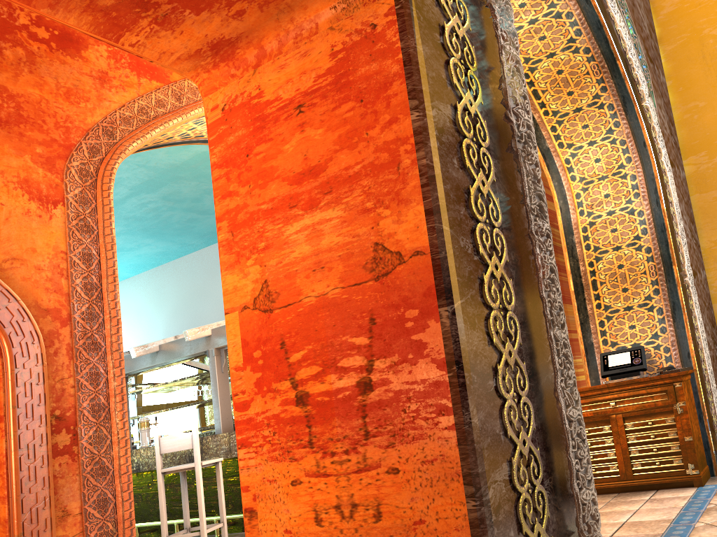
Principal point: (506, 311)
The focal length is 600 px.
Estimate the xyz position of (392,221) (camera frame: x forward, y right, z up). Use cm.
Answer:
(213, -40, 32)

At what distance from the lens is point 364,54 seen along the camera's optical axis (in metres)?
2.23

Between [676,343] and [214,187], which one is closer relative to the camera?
[214,187]

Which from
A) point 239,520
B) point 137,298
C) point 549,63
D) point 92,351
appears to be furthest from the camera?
point 137,298

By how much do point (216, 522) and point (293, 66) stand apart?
6480mm

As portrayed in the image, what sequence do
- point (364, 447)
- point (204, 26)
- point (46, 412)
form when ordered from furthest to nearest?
point (46, 412) > point (204, 26) > point (364, 447)

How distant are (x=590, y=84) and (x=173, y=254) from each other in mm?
8011

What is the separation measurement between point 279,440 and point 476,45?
72.9 inches

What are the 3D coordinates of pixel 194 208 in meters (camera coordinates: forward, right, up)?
(8.42, -4.37, 1.46)

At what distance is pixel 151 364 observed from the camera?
8.28 metres

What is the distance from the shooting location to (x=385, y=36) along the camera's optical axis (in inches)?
86.2

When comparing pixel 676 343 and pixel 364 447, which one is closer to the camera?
pixel 364 447

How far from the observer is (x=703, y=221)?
7.85 m

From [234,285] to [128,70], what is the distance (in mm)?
3330

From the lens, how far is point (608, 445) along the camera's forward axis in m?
5.76

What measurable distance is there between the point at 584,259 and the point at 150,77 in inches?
168

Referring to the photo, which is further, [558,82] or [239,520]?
[239,520]

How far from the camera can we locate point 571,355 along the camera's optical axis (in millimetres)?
2592

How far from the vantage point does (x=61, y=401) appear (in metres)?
3.78

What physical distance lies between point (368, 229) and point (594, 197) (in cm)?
454

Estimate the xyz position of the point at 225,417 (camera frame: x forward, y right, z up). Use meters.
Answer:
(7.64, -3.52, -1.36)

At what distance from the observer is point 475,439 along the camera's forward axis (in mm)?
1965

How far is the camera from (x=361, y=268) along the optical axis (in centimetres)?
219
